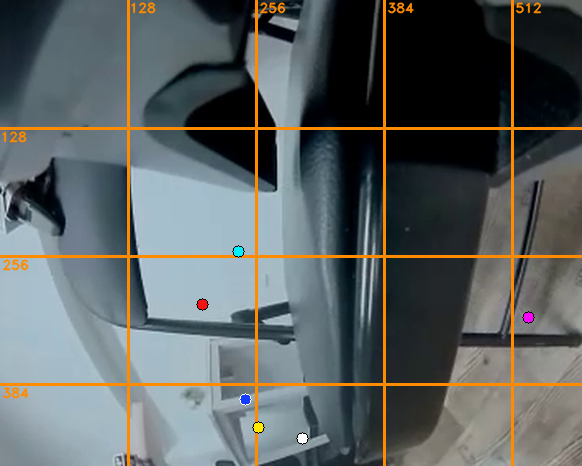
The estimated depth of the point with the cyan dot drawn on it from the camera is 1.56 m.
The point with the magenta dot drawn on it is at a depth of 0.31 m.
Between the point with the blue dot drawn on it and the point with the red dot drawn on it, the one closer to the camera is the point with the blue dot drawn on it.
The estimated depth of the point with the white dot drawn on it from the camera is 2.06 m.
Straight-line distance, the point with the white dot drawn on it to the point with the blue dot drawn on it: 1.53 m.
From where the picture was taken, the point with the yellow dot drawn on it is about 1.99 m away.
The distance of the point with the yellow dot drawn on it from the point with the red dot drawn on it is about 1.43 m.
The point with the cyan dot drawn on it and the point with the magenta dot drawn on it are 1.46 m apart.
